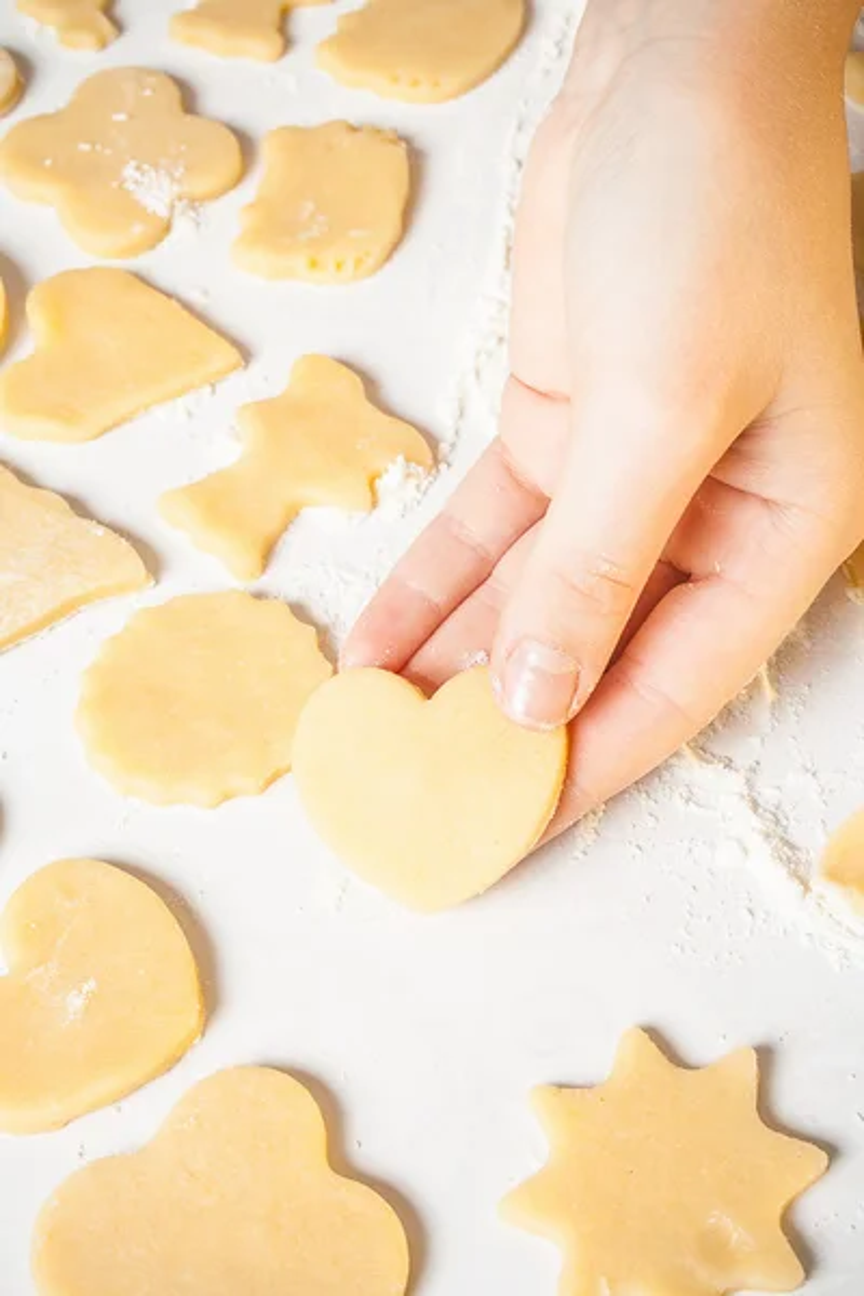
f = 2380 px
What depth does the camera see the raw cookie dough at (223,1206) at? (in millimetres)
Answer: 430 millimetres
